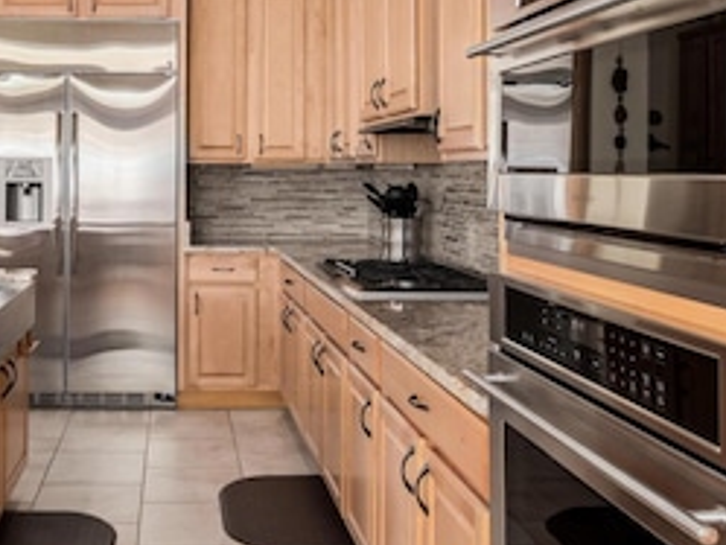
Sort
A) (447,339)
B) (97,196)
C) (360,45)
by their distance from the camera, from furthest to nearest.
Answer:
(97,196) > (360,45) > (447,339)

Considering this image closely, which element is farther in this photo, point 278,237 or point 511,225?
point 278,237

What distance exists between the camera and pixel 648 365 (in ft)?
4.13

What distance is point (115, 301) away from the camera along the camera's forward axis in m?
4.61

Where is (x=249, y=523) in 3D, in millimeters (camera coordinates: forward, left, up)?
(3401, 434, -895)

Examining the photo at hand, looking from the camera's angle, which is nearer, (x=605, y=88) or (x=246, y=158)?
(x=605, y=88)

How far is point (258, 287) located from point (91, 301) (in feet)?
2.87

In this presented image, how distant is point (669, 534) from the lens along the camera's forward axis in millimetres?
1237

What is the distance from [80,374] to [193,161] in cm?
129

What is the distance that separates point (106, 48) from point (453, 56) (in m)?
2.45

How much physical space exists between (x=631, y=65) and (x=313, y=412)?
264 cm

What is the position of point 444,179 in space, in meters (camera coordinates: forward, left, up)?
(3.96, -0.32, 0.41)

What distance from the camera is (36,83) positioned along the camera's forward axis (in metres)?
4.28

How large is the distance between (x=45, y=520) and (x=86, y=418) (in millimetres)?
1328

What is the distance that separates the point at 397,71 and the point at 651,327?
6.71 feet

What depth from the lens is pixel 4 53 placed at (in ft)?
13.8

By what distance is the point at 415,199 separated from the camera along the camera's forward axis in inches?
162

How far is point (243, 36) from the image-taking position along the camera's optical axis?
4.78m

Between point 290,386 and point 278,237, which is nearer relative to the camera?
point 290,386

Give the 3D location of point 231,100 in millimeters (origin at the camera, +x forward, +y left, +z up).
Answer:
(4824, 720, 941)

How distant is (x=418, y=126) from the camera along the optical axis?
333 centimetres

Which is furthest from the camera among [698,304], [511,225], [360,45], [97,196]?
[97,196]

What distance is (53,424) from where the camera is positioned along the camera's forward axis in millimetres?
4402
